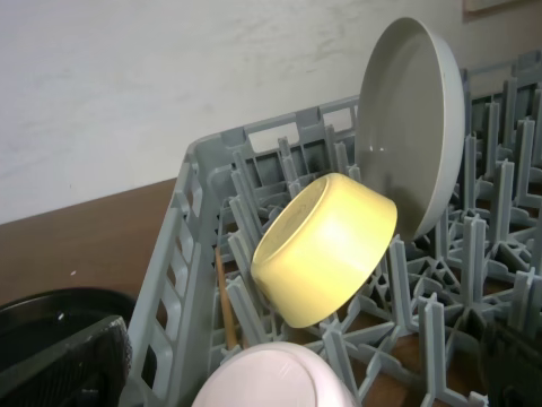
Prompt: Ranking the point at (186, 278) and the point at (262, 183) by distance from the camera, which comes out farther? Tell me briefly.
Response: the point at (262, 183)

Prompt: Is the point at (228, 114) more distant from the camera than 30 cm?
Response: Yes

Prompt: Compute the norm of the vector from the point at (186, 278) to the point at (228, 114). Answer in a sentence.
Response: I get 36.4 cm.

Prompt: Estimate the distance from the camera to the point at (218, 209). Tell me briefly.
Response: Estimated at 46.7 cm.

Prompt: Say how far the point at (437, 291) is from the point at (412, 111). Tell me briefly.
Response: Just about 14.6 cm.

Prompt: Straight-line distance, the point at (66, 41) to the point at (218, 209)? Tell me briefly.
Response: roughly 33.1 cm

